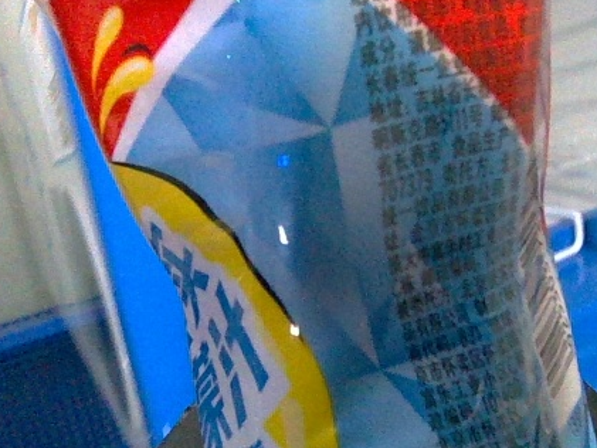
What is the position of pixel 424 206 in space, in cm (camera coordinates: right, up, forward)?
(1.3, 0.2, 5.9)

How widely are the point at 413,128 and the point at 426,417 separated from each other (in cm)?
3.1

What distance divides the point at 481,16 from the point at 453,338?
35 millimetres

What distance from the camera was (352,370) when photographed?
2.33 inches

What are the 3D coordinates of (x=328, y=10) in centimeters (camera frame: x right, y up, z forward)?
(0.3, 2.1, 5.5)

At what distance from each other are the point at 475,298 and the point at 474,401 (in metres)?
0.01

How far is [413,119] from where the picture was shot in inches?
2.30

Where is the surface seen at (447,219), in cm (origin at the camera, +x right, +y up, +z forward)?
(1.6, 0.1, 6.0)

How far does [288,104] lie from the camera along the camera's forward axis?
5.8 cm

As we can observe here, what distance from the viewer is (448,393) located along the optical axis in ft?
0.19

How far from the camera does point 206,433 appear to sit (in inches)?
2.83

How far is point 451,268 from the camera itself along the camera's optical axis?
6.0 centimetres

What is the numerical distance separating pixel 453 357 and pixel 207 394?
29 millimetres

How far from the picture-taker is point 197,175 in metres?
0.06

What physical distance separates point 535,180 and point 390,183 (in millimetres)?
20

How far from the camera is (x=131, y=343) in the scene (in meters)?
0.19

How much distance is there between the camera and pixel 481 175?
0.06m
